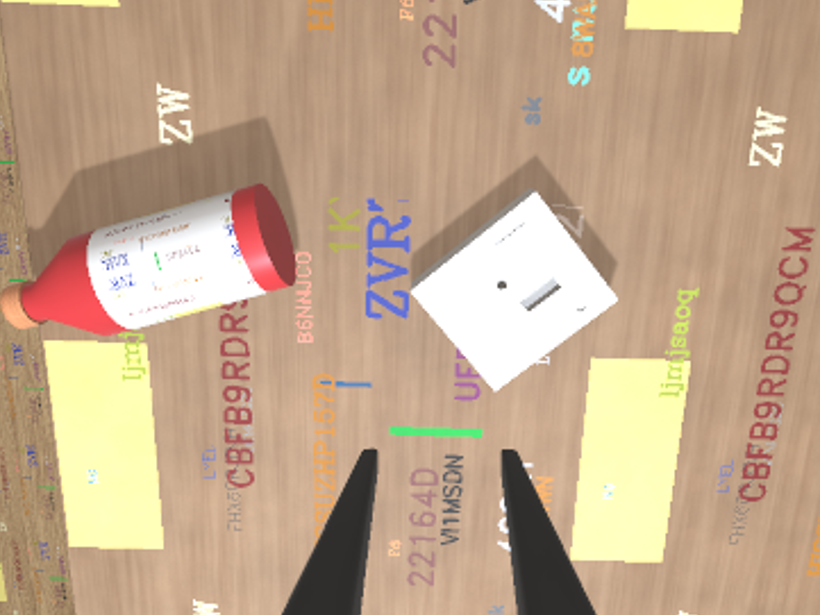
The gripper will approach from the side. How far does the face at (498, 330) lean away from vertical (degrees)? ~90 degrees.
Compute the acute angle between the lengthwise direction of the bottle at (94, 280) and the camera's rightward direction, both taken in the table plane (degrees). ~16 degrees.
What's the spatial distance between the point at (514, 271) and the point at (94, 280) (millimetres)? ~263 mm.
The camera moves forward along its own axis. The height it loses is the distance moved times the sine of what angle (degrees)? ~75 degrees.
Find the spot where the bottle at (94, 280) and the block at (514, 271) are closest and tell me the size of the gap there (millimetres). ~77 mm.
